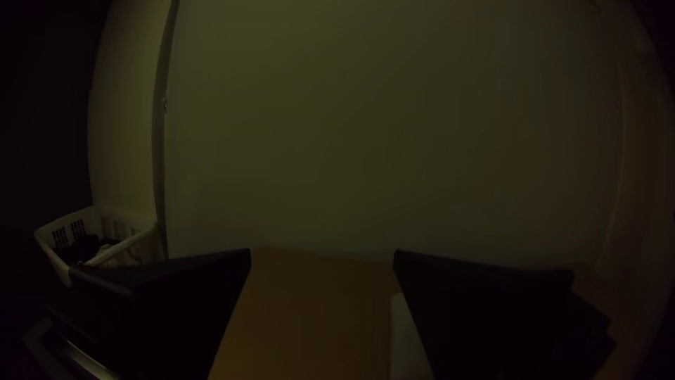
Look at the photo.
distance from camera to the surface at <207, 172>, in m? Leave out the unit.
Answer:
0.646
At what distance from the camera does the surface at <271, 325> appear, in m? Leave out the unit.
Answer:
0.348
Depth reading at the surface at <256, 326>, in m? Leave out the unit.
Answer:
0.342
What is the depth value of the surface at <347, 63>, in m? Leave out the unit.
Answer:
0.538
